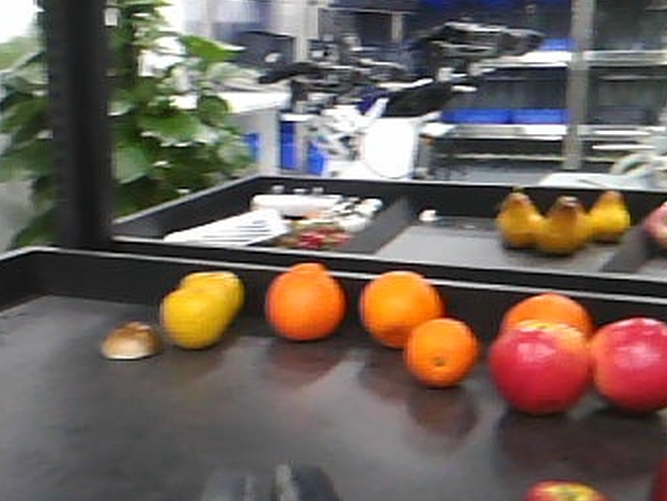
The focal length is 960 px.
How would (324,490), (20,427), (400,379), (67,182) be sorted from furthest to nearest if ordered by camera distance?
(67,182), (400,379), (20,427), (324,490)

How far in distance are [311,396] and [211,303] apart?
22.6 cm

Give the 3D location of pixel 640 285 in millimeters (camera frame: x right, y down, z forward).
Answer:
(386, 46, 1255)

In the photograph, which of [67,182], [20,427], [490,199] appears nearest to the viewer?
[20,427]

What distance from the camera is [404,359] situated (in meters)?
1.15

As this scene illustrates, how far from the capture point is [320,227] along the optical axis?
180.9 centimetres

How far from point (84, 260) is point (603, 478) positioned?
843 millimetres

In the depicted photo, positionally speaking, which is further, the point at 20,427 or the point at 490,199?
the point at 490,199

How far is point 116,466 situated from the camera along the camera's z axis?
0.84 m

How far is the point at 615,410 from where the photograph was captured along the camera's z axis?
0.99 metres

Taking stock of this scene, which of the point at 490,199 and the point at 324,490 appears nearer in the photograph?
the point at 324,490

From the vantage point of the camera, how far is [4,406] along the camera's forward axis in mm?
974

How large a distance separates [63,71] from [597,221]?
3.203 ft

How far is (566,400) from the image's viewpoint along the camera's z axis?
0.96 m

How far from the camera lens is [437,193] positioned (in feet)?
6.72

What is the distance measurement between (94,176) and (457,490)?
85.3 cm

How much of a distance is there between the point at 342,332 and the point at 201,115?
6.309ft

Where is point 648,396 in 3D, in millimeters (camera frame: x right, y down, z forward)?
(299, 141, 945)

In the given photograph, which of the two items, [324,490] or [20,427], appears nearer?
[324,490]

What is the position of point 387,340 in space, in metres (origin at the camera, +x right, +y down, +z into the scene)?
(0.065, 0.109, 1.165)

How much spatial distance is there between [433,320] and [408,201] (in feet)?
3.23

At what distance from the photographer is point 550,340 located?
0.95 metres

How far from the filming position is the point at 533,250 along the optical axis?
172.8 centimetres
